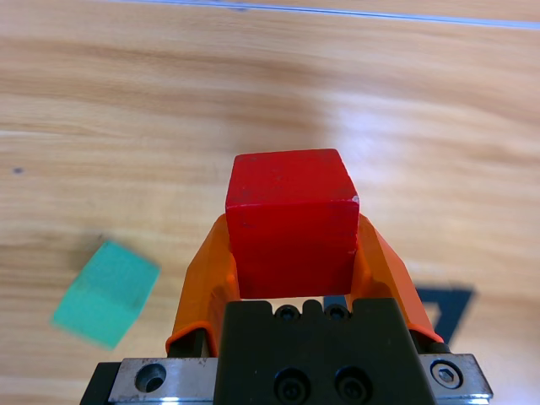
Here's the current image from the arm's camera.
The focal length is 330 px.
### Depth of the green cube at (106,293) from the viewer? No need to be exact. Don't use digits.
eighteen centimetres

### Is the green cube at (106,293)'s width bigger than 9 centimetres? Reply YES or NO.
NO

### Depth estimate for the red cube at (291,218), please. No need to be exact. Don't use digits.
eleven centimetres

